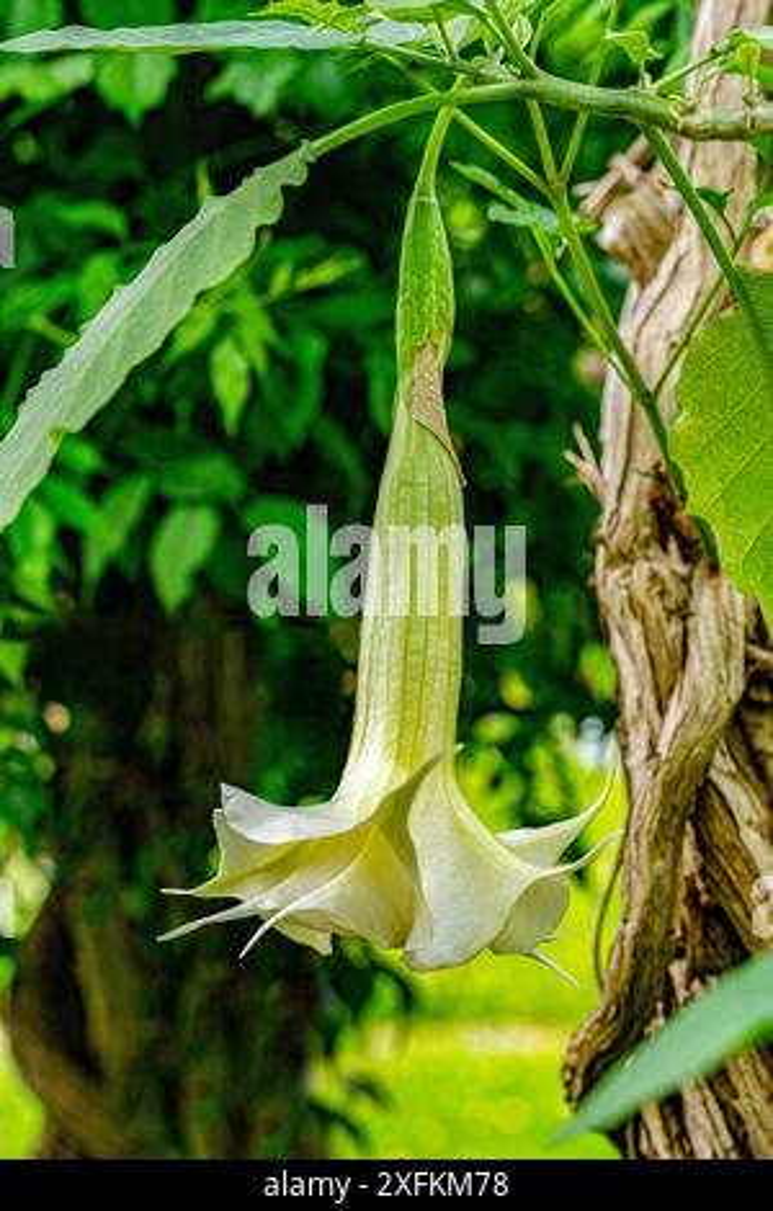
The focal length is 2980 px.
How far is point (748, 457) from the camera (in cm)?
110.8
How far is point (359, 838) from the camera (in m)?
1.00
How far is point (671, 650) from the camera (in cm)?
130.9
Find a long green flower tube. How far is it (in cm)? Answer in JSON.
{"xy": [400, 717], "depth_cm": 104.1}
